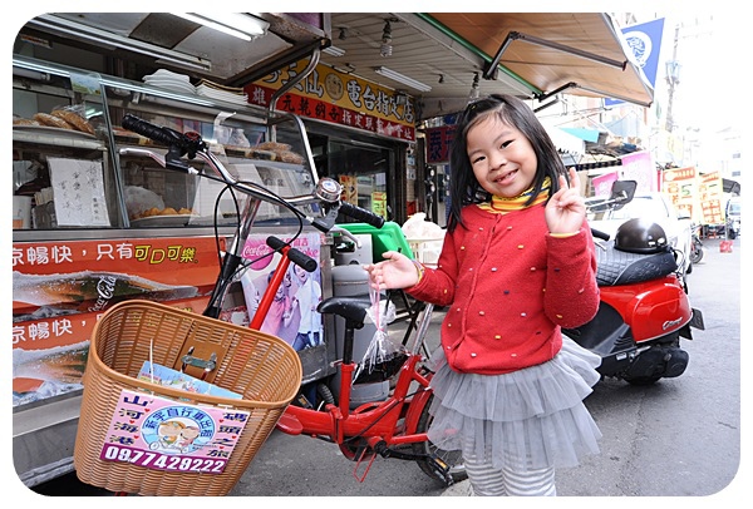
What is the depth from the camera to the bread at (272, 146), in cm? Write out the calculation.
Edge pixels: (254, 146), (292, 148)
Actual size across the view: about 30.3 cm
Size in the image = sqrt((292 - 254)^2 + (148 - 146)^2) = 38 px
Focal length: about 460 px
Depth = focal length * actual size / size in the image = 460 * 30.3 / 38 = 366.8 cm
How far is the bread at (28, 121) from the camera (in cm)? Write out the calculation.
Edge pixels: (12, 121), (41, 123)
Actual size across the view: about 15.4 cm
Size in the image = sqrt((41 - 12)^2 + (123 - 121)^2) = 29 px
Depth = focal length * actual size / size in the image = 460 * 15.4 / 29 = 244.3 cm
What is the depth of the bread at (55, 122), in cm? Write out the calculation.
Edge pixels: (33, 118), (71, 125)
Actual size across the view: about 21.9 cm
Size in the image = sqrt((71 - 33)^2 + (125 - 118)^2) = 39 px
Depth = focal length * actual size / size in the image = 460 * 21.9 / 39 = 258.3 cm
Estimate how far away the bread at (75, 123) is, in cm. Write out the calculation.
Edge pixels: (58, 109), (93, 134)
Actual size across the view: about 25.2 cm
Size in the image = sqrt((93 - 58)^2 + (134 - 109)^2) = 43 px
Depth = focal length * actual size / size in the image = 460 * 25.2 / 43 = 269.6 cm
